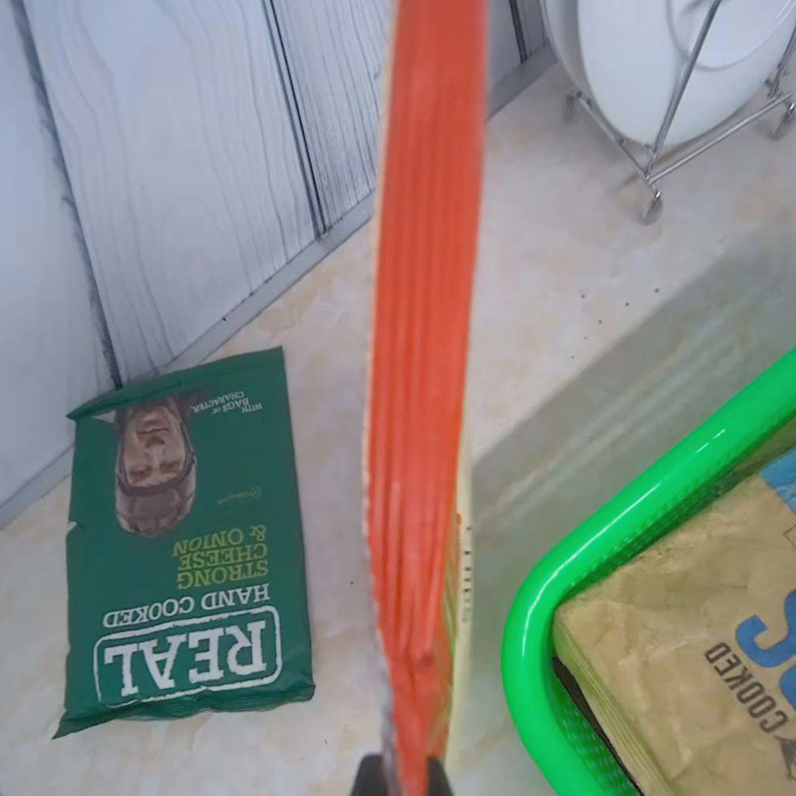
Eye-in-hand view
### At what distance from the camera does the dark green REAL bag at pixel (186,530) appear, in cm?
39.8 cm

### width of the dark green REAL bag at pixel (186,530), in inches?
7.4 in

